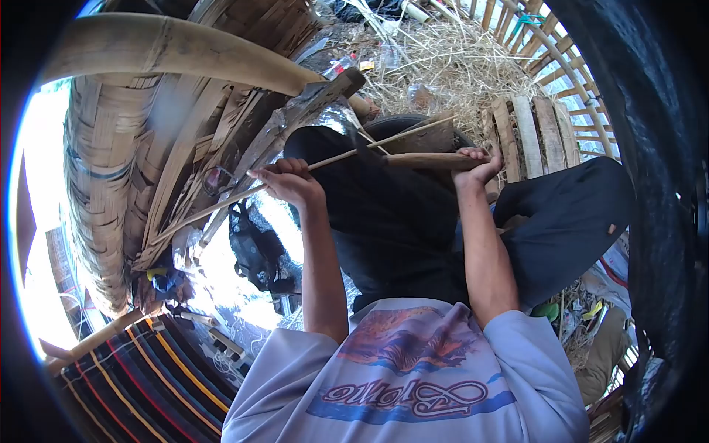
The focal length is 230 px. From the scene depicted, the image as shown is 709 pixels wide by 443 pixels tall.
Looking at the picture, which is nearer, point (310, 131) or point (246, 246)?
point (310, 131)

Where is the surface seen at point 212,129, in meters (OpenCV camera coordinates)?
(-0.387, -0.228, 0.458)

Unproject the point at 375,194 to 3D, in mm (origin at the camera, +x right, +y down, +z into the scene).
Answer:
(23, -43, 424)

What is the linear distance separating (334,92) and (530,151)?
0.659m

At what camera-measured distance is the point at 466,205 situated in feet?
1.270

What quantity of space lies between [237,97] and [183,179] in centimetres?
29.8

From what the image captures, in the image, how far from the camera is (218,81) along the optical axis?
0.358 m

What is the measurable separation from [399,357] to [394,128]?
609mm

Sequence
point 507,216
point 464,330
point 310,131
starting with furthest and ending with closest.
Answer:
point 507,216 > point 310,131 > point 464,330

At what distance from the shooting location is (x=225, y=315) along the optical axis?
0.812 m

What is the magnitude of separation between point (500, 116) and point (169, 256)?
151.8 centimetres

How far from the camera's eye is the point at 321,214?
1.220 ft

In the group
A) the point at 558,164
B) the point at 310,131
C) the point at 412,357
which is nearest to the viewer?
the point at 412,357

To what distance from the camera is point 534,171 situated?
59.9cm

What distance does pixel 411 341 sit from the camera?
0.261 metres

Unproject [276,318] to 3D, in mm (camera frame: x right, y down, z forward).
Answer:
(-331, 383, 759)

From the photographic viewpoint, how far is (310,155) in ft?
1.296

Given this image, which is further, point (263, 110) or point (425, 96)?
point (425, 96)

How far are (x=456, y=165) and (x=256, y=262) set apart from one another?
59.9 cm

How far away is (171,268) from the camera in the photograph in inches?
29.65

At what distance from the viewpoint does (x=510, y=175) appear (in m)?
0.679

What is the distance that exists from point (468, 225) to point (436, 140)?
31.7 cm

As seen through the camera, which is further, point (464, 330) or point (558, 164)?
point (558, 164)
